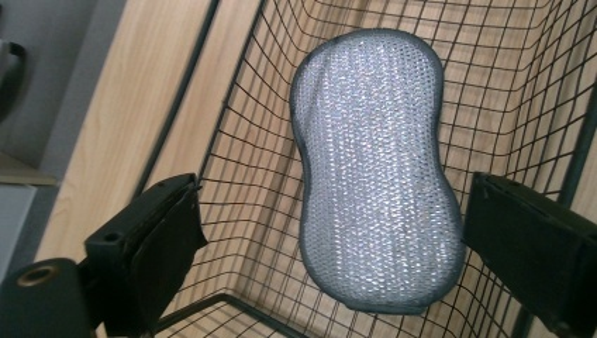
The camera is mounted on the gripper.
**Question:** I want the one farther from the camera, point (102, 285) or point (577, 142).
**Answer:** Point (577, 142)

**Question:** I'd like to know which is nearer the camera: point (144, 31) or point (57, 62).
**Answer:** Point (144, 31)

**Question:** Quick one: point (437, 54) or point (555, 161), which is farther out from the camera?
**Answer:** Point (437, 54)

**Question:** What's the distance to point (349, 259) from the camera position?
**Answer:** 18.2 cm

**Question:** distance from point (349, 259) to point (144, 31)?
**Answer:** 28.0 cm

